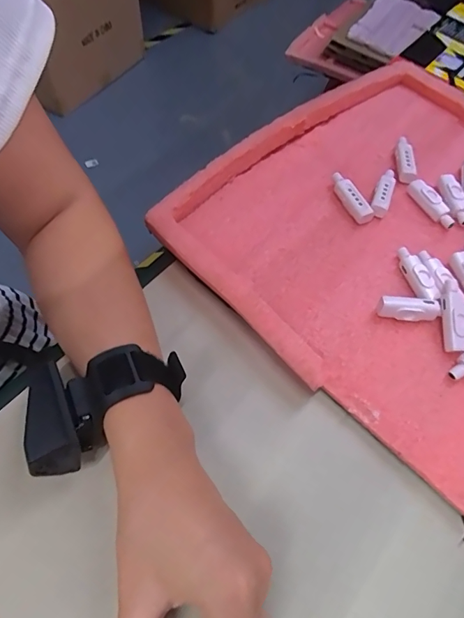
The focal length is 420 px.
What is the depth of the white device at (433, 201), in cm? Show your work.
Edges: (410, 182), (453, 225)
Actual size ≈ 5.6 cm
Size in pixels = √((453 - 410)² + (225 - 182)²) = 61 px
Depth = focal length × actual size / size in pixels = 420 × 5.6 / 61 = 38.6 cm
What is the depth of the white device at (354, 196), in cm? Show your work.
Edges: (333, 175), (369, 222)
Actual size ≈ 5.4 cm
Size in pixels = √((369 - 333)² + (222 - 175)²) = 59 px
Depth = focal length × actual size / size in pixels = 420 × 5.4 / 59 = 38.4 cm
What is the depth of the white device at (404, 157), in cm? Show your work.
Edges: (400, 136), (408, 183)
Actual size ≈ 4.6 cm
Size in pixels = √((408 - 400)² + (183 - 136)²) = 48 px
Depth = focal length × actual size / size in pixels = 420 × 4.6 / 48 = 40.2 cm
